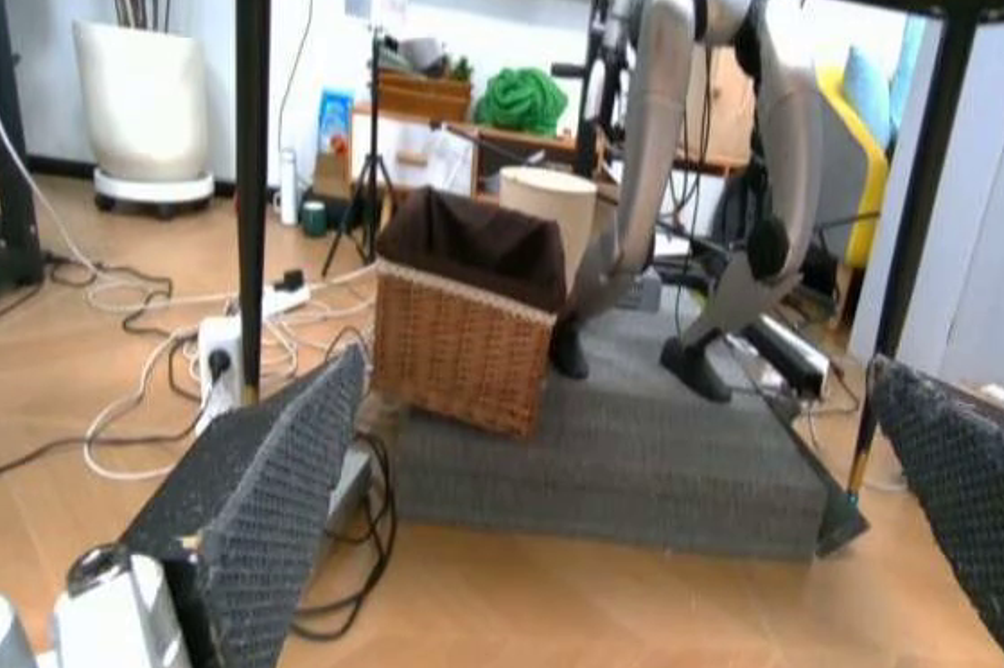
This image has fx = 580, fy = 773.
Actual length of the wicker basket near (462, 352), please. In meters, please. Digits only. 0.288
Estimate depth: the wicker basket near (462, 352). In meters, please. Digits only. 0.989
